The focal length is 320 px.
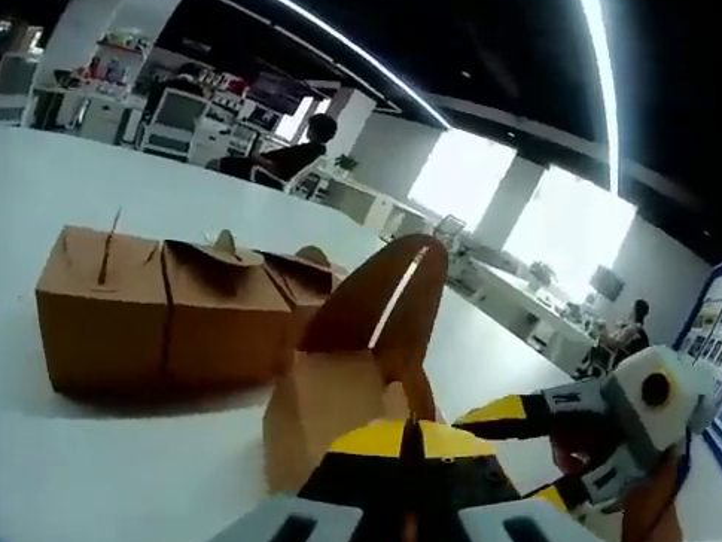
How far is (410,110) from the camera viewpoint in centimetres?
524.5

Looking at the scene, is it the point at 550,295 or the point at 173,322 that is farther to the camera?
the point at 550,295

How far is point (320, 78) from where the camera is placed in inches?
213.32

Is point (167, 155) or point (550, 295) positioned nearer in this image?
point (167, 155)

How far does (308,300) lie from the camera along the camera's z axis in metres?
0.27

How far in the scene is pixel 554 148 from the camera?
12.056ft

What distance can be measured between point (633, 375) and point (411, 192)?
5.44 metres

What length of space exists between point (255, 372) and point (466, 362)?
0.38m

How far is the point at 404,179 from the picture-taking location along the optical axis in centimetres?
540.3

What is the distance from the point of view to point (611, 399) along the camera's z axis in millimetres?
157

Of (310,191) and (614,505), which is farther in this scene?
(310,191)

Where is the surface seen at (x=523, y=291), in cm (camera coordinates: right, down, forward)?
(124.9, 15.6, 220.3)

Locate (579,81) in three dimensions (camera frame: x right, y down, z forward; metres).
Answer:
(1.939, -1.794, 1.978)

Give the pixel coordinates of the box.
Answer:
(320, 410)

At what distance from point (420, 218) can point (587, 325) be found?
3186mm

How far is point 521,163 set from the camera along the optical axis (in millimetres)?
4167

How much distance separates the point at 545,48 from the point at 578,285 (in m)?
3.03

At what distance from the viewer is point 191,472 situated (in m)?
0.15
